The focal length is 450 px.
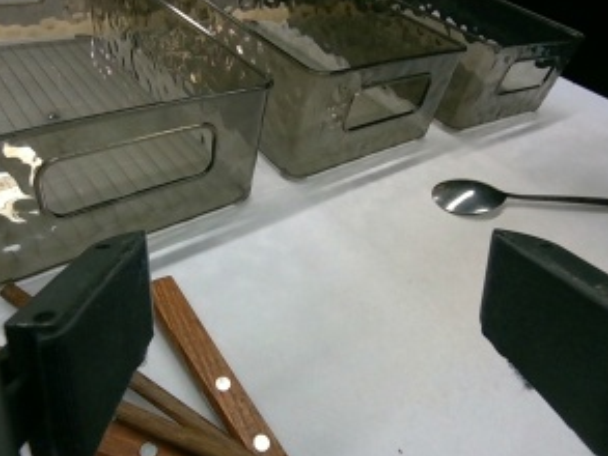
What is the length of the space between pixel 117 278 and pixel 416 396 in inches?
6.33

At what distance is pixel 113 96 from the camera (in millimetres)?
329

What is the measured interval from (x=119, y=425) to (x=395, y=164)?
25.7 centimetres

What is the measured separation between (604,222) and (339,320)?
0.796ft

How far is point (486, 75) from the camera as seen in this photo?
1.206 feet

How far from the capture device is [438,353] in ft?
0.722

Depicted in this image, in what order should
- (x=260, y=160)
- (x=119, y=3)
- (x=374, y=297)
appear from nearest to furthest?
(x=374, y=297), (x=260, y=160), (x=119, y=3)

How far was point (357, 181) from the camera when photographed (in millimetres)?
316

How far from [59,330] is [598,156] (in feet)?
1.581

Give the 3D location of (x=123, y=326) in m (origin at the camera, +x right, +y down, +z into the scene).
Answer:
(-0.033, 0.018, 0.081)

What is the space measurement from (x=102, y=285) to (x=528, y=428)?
0.651ft

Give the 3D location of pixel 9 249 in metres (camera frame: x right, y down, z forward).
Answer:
(-0.124, 0.009, 0.183)

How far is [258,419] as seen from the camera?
16.9 cm

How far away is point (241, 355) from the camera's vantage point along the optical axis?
196 millimetres

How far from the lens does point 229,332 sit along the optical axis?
20.4cm

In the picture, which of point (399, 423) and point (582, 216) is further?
point (582, 216)

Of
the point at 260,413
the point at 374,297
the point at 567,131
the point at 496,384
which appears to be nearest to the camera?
the point at 260,413

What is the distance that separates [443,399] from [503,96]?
0.303 meters

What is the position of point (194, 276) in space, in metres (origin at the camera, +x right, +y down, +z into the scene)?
(-0.055, 0.024, 0.223)

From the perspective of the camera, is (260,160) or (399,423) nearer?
(399,423)

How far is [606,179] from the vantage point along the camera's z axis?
1.291 ft

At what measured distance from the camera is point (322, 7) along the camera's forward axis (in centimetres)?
43.6

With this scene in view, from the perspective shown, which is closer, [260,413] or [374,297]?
[260,413]
